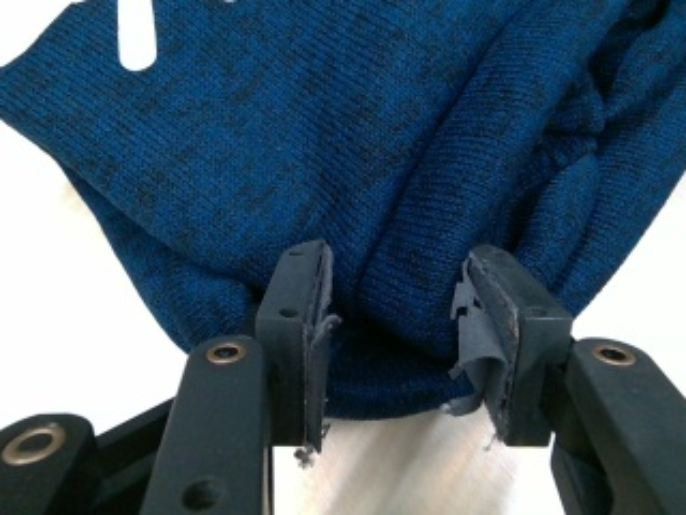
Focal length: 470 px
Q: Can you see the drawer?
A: nope
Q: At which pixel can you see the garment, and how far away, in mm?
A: (382, 138), 134 millimetres
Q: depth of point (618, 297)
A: 123 millimetres
